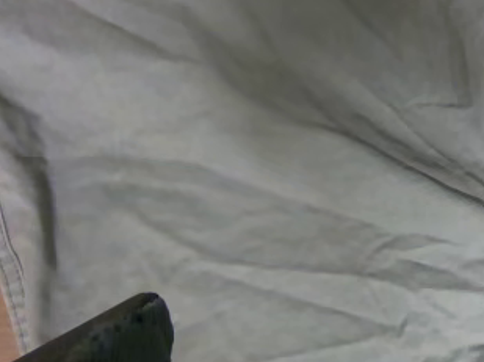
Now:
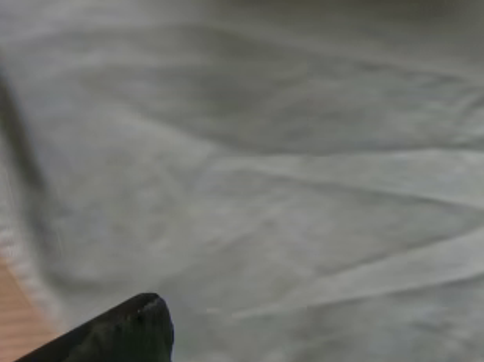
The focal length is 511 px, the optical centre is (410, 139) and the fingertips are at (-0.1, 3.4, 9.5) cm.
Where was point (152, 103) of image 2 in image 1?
[152, 214]
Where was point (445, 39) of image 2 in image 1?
[367, 198]
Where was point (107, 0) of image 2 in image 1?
[137, 140]
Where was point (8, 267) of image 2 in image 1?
[13, 325]
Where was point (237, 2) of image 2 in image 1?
[228, 153]
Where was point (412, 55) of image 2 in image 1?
[345, 206]
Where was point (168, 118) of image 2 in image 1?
[162, 226]
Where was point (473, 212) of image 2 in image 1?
[371, 324]
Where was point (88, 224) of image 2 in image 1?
[81, 300]
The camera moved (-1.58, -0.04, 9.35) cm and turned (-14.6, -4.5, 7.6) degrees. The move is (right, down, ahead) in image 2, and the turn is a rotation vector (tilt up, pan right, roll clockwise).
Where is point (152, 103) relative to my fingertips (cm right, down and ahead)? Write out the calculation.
Match in image 1: (152, 214)
Lens distortion: small
Without the rotation = (152, 214) rotated by (14.6, 4.5, -7.6) degrees = (206, 112)
Parallax in x = 206 - 152 = 54 px
Pixels from centre = 206 - 410 = -204 px
Depth = (focal length * move right - pixels from centre * move ahead) / parallax = (511 * (-1.58) - (-204) * 9.35) / 54 = (-807.38 - (-1907.4)) / 54 = 1100.02 / 54 = 20.4 cm
Right of the camera = (x - centre x) * depth / focal length = (152 - 410) * 20.4 / 511 = -10.3 cm
Down from the camera = (y - centre y) * depth / focal length = (103 - 139) * 20.4 / 511 = -1.4 cm
Offset = (right, down, depth) - fingertips = (-10.3, -1.4, 20.4) - (-0.1, 3.4, 9.5) = (-10.2, -4.8, 10.9) cm
Between the fingers? no
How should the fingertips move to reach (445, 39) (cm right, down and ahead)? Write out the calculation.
Match in image 1: (367, 198)
Lens distortion: small
Without the rotation = (367, 198) rotated by (14.6, 4.5, -7.6) degrees = (407, 70)
Parallax in x = 407 - 445 = -38 px
Pixels from centre = 407 - 410 = -3 px
Depth = (focal length * move right - pixels from centre * move ahead) / parallax = (511 * (-1.58) - (-3) * 9.35) / (-38) = (-807.38 - (-28.05)) / (-38) = -779.33 / (-38) = 20.5 cm
Right of the camera = (x - centre x) * depth / focal length = (445 - 410) * 20.5 / 511 = 1.4 cm
Down from the camera = (y - centre y) * depth / focal length = (39 - 139) * 20.5 / 511 = -4.0 cm
Offset = (right, down, depth) - fingertips = (1.4, -4.0, 20.5) - (-0.1, 3.4, 9.5) = (1.5, -7.4, 11.0) cm
Between the fingers? no
